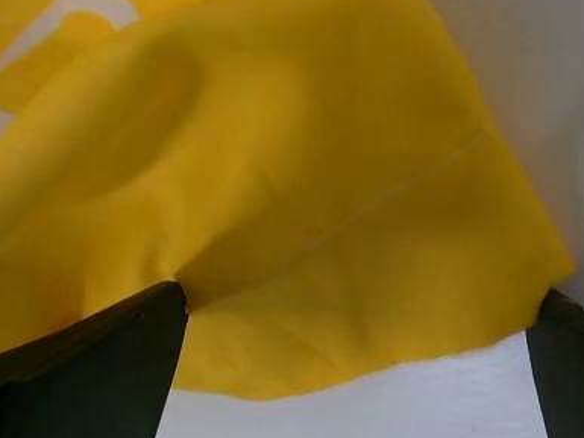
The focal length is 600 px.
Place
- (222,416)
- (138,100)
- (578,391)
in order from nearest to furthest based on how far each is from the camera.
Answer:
(578,391)
(138,100)
(222,416)

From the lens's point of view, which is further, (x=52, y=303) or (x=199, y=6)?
(x=52, y=303)

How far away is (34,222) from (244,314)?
60 millimetres

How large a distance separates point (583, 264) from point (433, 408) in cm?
6.3

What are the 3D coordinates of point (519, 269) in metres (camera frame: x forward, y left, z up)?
(0.127, -0.051, -0.011)

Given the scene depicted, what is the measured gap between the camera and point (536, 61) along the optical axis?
0.370 feet

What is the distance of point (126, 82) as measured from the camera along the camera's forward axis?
0.136 m

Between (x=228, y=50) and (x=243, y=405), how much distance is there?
12.5 centimetres

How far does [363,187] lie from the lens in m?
0.132

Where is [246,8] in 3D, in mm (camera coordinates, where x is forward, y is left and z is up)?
(124, 9, 43)

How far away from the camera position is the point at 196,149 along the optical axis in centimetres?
14.1

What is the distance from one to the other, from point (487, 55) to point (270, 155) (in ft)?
0.165

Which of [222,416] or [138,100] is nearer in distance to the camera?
[138,100]

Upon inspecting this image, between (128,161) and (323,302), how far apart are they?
5.7 cm

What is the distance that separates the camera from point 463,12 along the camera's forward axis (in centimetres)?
11.7

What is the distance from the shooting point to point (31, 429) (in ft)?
0.297

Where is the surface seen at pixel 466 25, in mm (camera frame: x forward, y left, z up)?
(117, -35, 40)

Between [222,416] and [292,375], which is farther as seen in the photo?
[222,416]

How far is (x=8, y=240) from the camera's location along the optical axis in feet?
0.548

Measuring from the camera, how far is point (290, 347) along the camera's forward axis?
15.5 centimetres

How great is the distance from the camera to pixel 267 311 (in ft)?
0.492

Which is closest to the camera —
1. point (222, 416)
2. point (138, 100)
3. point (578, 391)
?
point (578, 391)

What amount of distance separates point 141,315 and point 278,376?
0.049m
